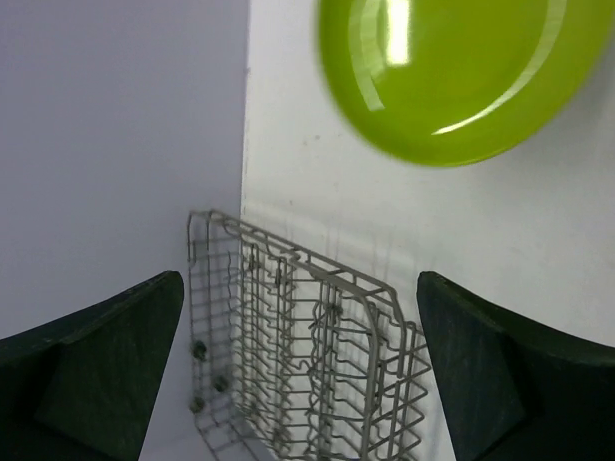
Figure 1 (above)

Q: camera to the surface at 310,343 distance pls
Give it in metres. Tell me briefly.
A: The camera is 0.550m from the surface at 310,343.
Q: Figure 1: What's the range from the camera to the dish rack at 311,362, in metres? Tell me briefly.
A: It's roughly 0.541m from the lens.
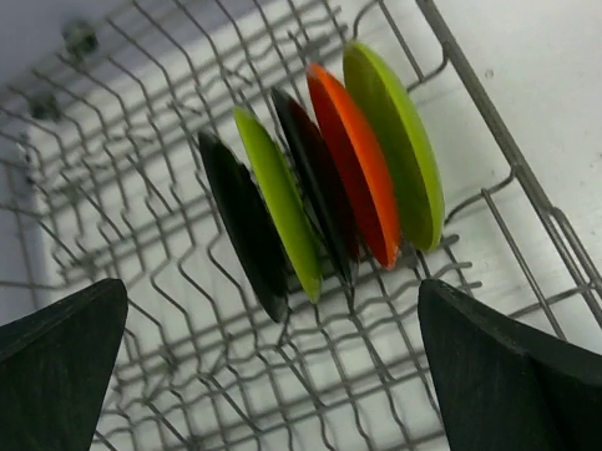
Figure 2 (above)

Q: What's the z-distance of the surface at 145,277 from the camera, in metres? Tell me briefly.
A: Depth: 0.455m.
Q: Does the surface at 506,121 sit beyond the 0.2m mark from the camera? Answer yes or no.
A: Yes.
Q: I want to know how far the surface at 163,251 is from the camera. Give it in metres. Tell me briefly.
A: 0.453m from the camera.
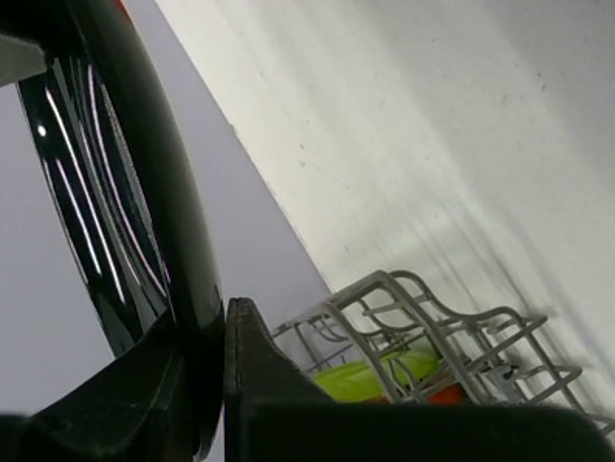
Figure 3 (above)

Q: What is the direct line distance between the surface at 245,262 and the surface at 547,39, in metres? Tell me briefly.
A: About 0.526m, straight-line.
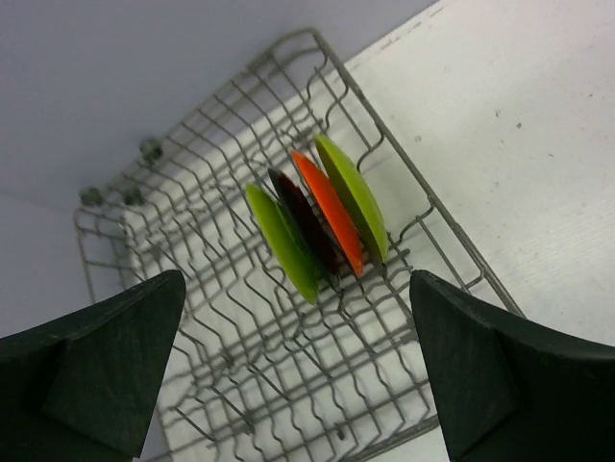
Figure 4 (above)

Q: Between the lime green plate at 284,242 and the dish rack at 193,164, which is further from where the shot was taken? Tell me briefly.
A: I think the dish rack.
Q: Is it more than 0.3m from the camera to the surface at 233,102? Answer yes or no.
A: Yes.
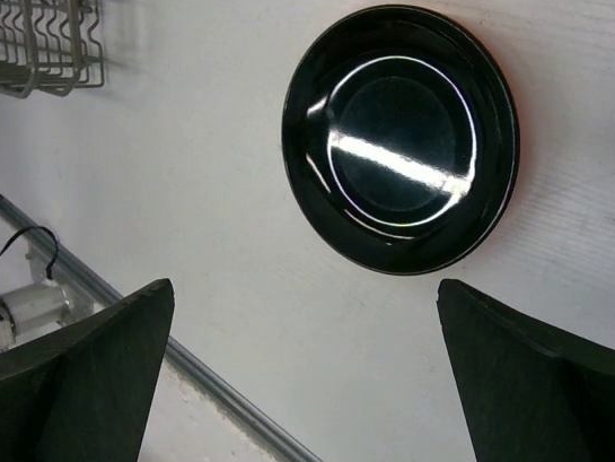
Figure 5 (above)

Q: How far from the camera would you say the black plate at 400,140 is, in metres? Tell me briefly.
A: Looks like 0.252m.
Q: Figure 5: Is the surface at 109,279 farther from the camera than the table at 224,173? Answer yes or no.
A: Yes.
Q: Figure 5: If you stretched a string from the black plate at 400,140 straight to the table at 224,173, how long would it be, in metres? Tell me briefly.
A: About 0.171m.
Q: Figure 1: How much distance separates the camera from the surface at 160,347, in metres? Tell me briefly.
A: It's roughly 0.130m from the lens.
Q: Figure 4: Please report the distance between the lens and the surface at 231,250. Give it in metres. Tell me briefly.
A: Its depth is about 0.516m.
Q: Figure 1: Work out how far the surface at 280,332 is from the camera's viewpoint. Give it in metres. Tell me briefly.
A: 0.614m.
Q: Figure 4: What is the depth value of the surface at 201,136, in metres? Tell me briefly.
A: 0.522m from the camera.
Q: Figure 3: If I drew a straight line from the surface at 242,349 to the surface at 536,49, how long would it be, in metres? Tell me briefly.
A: Approximately 0.172m.
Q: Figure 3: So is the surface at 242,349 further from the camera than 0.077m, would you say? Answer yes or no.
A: Yes.
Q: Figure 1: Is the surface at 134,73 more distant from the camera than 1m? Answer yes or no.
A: No.
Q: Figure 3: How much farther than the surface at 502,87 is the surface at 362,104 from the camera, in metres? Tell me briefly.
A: 0.122m, approximately.
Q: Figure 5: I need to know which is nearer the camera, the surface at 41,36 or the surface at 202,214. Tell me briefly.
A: The surface at 202,214, it seems.
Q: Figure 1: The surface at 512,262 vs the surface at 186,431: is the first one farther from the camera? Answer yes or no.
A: No.
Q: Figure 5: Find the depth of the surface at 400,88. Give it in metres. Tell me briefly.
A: I'd say 0.242m.
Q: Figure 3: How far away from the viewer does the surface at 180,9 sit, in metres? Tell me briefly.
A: Depth: 0.644m.
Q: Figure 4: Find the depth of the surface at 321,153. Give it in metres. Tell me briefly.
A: About 0.367m.
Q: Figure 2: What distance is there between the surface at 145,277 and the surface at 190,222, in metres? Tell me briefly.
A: That's roughly 0.068m.
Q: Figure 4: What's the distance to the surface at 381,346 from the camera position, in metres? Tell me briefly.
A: Estimated at 0.411m.
